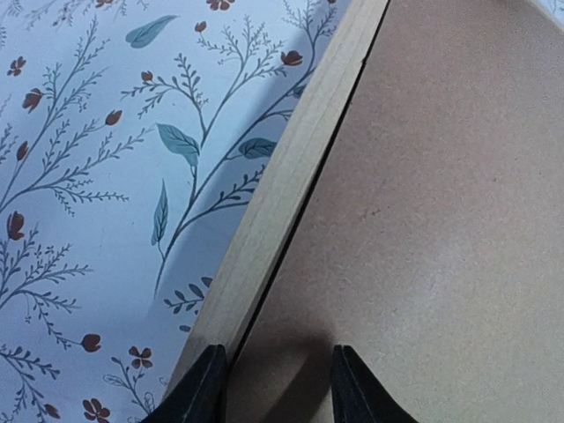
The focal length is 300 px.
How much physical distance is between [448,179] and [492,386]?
10.9 centimetres

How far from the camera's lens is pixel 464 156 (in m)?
0.129

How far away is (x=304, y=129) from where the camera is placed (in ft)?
0.381

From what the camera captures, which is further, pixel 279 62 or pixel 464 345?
pixel 279 62

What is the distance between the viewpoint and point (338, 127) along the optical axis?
131 mm

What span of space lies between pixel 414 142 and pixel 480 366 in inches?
4.51

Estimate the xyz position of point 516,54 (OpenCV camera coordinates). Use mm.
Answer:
(166, -107, 146)

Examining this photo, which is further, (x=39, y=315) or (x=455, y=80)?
(x=455, y=80)

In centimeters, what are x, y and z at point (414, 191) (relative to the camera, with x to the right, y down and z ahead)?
(6.0, -0.7, 12.5)

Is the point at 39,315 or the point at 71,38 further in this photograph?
the point at 71,38

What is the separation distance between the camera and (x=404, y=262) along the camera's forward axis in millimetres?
119

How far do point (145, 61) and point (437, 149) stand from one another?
15.6cm

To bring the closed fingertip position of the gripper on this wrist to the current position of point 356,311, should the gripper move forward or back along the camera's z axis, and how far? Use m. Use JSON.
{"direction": "forward", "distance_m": 0.022}

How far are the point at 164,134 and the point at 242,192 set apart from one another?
0.156ft

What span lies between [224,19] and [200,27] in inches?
0.56

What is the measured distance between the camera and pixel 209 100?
0.450ft

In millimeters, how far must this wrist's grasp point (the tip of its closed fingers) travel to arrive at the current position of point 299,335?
21

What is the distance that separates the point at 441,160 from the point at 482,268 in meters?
0.055

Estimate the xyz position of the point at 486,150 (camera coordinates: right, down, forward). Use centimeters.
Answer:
(10.8, -3.0, 13.0)

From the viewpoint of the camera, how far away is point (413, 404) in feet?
0.350

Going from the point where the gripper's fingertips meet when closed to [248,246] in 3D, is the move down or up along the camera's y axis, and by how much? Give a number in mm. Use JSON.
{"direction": "up", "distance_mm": 38}

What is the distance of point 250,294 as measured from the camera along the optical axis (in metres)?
0.105

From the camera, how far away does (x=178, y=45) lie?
5.54 inches

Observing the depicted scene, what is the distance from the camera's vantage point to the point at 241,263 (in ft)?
0.348

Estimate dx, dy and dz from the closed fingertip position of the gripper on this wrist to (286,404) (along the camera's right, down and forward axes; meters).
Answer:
(0.003, 0.031, 0.014)
